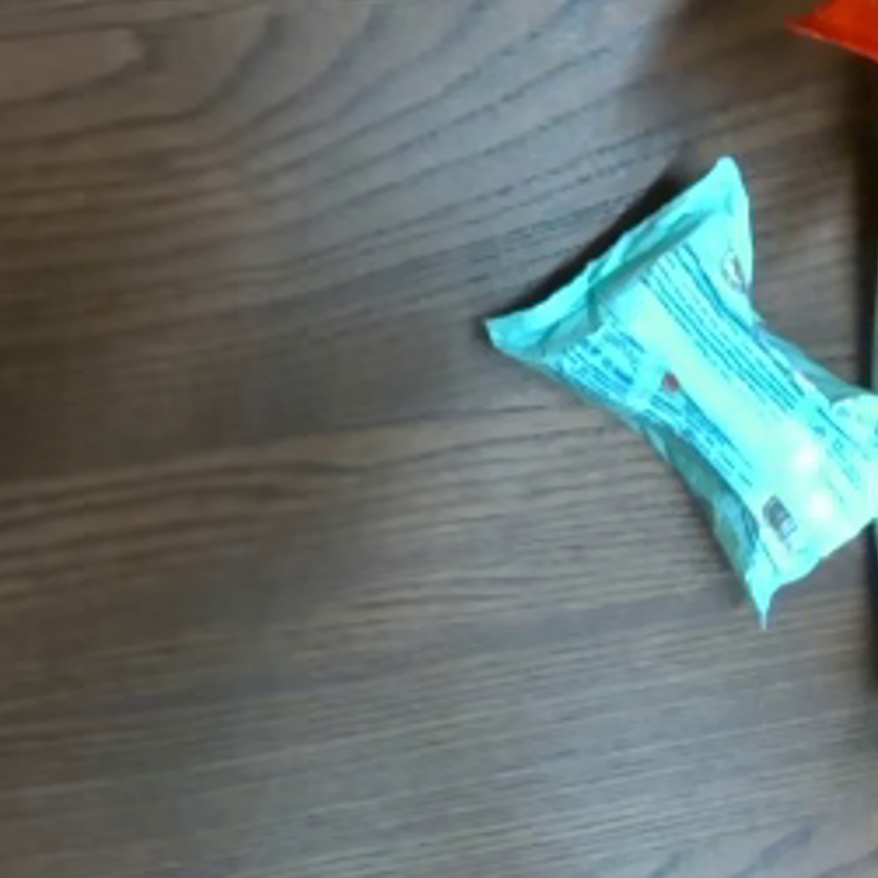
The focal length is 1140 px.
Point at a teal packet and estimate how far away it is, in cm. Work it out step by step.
Location: (792, 449)
Edges: (610, 248), (836, 547)
Apparent size = sqrt((836 - 610)^2 + (547 - 248)^2) = 375 px
Actual size: about 11.2 cm
Depth = focal length * actual size / apparent size = 1140 * 11.2 / 375 = 34.0 cm
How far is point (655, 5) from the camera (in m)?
0.339
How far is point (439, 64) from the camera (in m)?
0.332
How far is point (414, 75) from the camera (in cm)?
33.2
